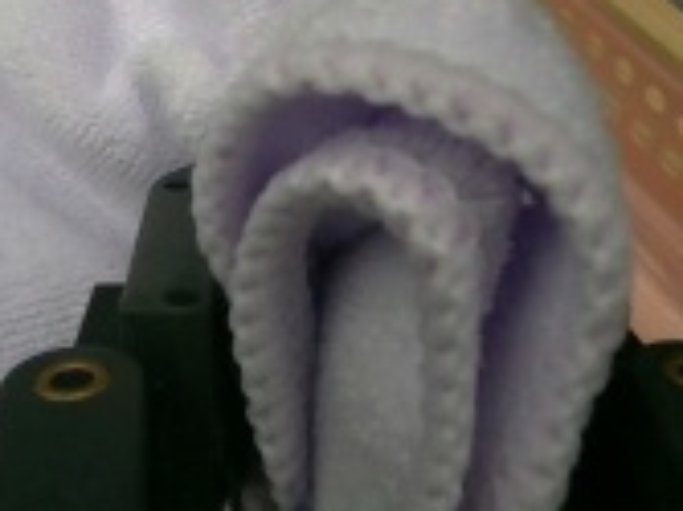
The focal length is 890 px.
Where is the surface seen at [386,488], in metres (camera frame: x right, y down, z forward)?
(0.003, 0.018, 0.072)

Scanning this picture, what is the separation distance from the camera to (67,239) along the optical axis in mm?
123

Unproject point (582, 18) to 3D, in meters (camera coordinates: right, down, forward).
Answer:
(0.083, -0.082, 0.309)

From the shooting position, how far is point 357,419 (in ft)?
0.24

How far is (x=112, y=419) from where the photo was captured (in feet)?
0.21

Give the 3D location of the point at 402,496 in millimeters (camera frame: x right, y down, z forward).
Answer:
(4, 18, 70)

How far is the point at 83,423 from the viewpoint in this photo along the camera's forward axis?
0.06 meters

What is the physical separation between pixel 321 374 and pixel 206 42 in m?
0.06

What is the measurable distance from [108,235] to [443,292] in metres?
0.07

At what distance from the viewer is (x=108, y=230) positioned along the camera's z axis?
123mm

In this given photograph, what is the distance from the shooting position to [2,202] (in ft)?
0.40

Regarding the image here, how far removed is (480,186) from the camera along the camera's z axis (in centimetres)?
6.5

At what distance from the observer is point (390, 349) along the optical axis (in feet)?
0.23

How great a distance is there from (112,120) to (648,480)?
8.1 centimetres

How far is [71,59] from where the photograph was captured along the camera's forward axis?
12.3 centimetres

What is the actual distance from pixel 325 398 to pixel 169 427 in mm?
13
